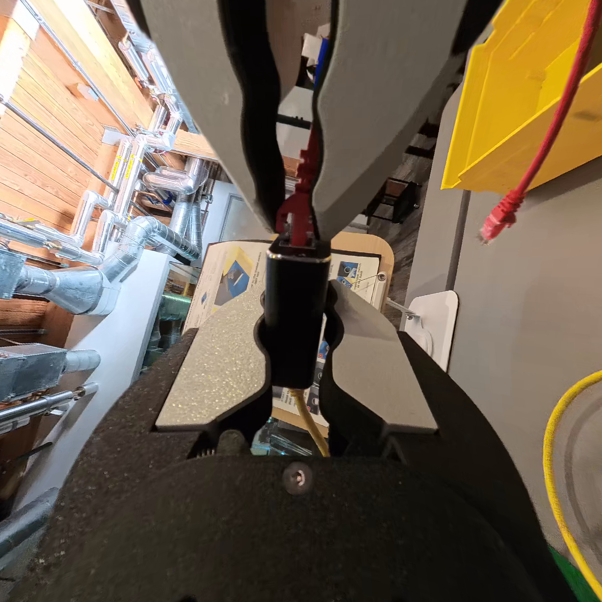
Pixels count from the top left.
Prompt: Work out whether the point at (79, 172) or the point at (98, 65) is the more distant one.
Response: The point at (79, 172)

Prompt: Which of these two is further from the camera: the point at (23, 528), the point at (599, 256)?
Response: The point at (23, 528)

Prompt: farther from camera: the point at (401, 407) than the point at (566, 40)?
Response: No

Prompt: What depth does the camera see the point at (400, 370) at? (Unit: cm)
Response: 7.8 centimetres

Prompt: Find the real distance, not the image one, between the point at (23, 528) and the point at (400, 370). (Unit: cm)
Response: 355.1 centimetres

